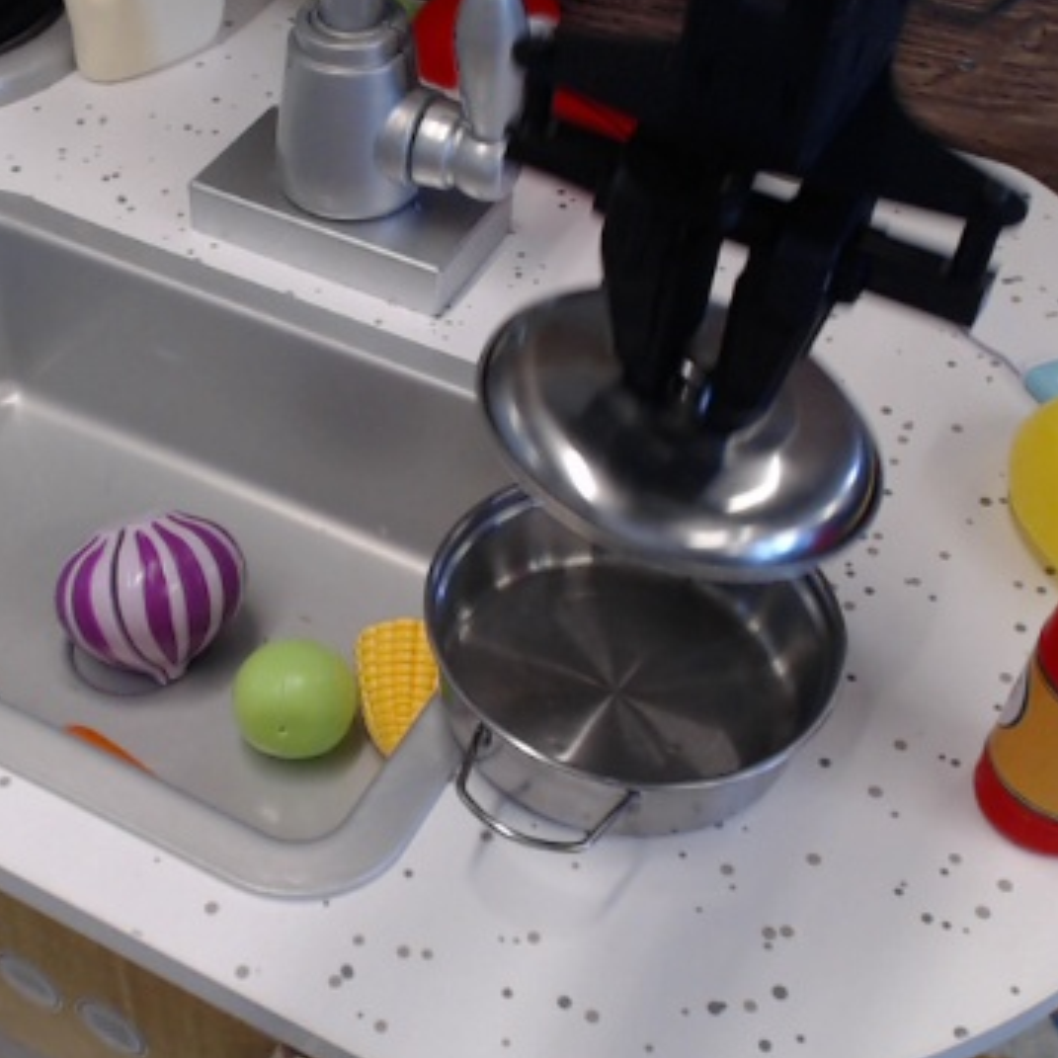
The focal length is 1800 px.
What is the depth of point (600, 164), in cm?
36.4
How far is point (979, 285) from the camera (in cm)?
33.9
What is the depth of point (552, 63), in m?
0.355
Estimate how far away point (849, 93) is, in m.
0.335
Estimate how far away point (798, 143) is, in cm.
32.7
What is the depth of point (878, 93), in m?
0.349
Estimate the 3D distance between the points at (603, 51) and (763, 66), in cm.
4.6
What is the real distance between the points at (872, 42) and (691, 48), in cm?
3.6
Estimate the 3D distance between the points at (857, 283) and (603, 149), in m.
0.058
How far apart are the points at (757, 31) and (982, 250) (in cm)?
5.9
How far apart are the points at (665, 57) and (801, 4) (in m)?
0.051
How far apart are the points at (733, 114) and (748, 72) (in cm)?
1.0
